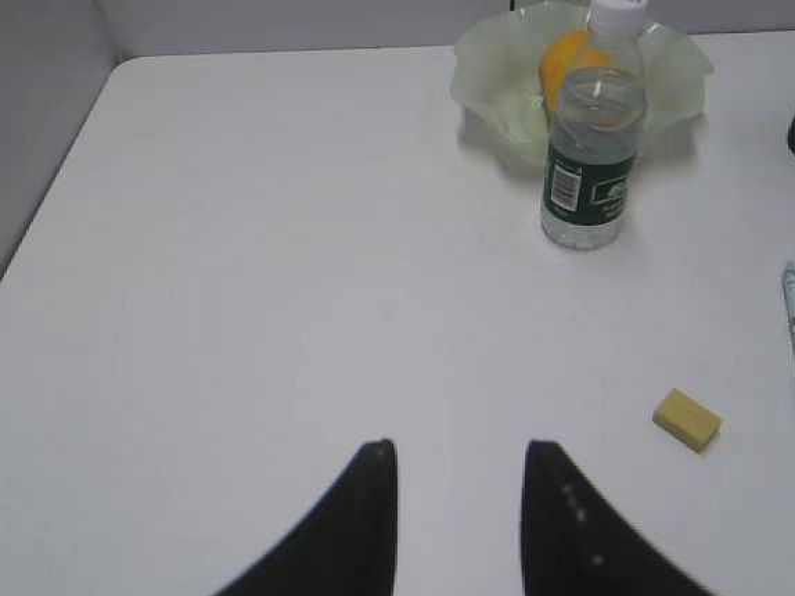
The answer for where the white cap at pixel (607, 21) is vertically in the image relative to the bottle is up.
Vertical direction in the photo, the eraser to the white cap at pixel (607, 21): up.
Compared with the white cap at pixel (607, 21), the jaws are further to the left in the image.
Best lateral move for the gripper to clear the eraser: left.
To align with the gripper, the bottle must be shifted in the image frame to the left.
